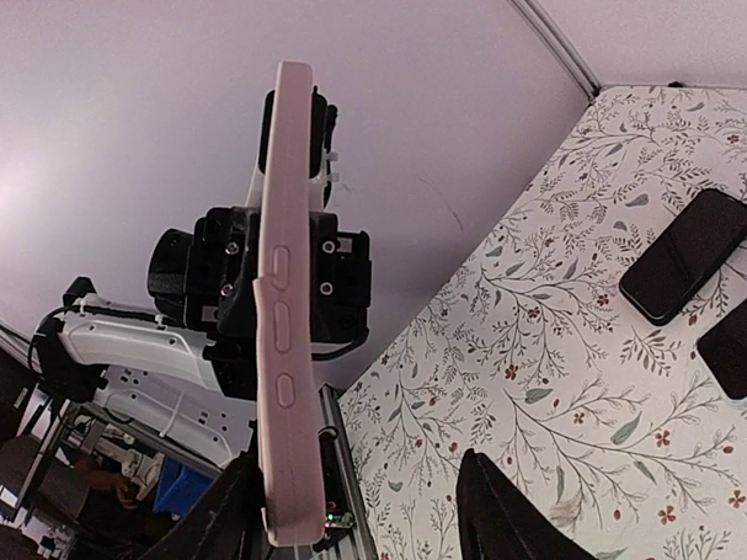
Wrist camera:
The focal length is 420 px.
Along where the gripper points, the separation between its tips and the black phone @ (699, 240) is 0.216 meters.
In the end effector's own frame, reaching the pink case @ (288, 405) takes a move of 0.016 meters left, 0.023 meters up and 0.003 meters forward.
To be in line with the black phone @ (699, 240), the fingertips should slide 0.319 meters right.
